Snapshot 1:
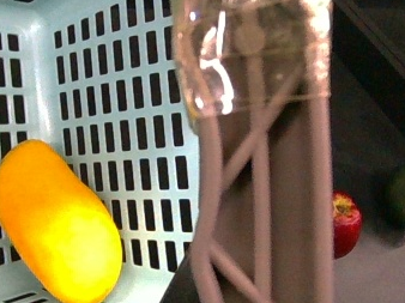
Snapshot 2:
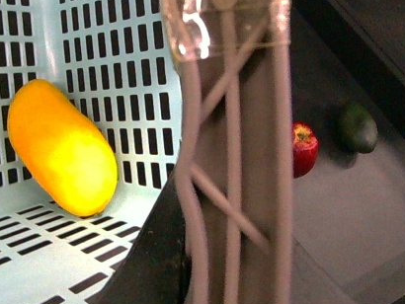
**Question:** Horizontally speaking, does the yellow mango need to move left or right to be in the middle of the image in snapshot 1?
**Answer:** right

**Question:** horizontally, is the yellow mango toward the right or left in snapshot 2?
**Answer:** left

